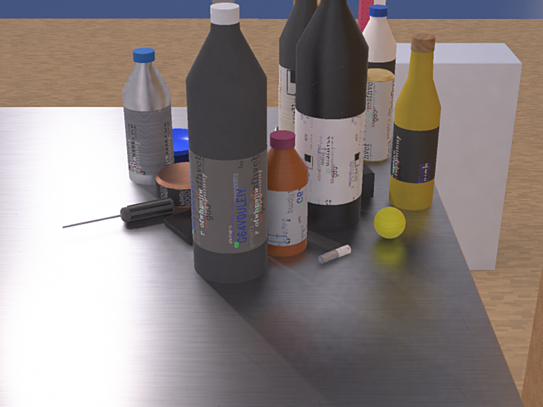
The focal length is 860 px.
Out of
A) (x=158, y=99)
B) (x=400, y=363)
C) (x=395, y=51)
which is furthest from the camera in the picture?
(x=395, y=51)

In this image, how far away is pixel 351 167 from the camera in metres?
1.076

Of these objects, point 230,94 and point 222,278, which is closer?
point 230,94

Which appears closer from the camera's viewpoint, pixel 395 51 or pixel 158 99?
pixel 158 99

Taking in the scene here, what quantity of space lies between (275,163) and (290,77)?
0.263m

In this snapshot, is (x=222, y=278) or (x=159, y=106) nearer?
(x=222, y=278)

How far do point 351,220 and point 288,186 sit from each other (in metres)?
0.136

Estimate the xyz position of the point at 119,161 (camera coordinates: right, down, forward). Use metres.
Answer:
(-0.231, -0.063, 1.312)

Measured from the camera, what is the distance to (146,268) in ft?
3.368

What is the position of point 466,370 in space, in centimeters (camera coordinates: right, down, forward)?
(19.3, 16.5, 85.2)

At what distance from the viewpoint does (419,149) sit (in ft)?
3.696

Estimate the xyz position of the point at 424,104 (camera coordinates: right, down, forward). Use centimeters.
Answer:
(19.6, -12.6, 110.4)

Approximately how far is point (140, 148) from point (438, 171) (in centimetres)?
158.2

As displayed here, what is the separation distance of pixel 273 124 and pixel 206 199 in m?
0.519

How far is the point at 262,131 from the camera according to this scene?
3.080ft

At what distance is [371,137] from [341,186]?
0.229 meters

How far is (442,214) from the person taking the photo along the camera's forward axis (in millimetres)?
1156

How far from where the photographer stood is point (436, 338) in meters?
0.899

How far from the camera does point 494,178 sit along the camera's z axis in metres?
2.645

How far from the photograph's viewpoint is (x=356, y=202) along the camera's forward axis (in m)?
1.108

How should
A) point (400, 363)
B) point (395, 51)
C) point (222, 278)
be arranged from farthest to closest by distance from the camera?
point (395, 51)
point (222, 278)
point (400, 363)

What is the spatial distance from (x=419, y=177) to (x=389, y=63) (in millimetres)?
296

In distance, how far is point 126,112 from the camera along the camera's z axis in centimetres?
120.2
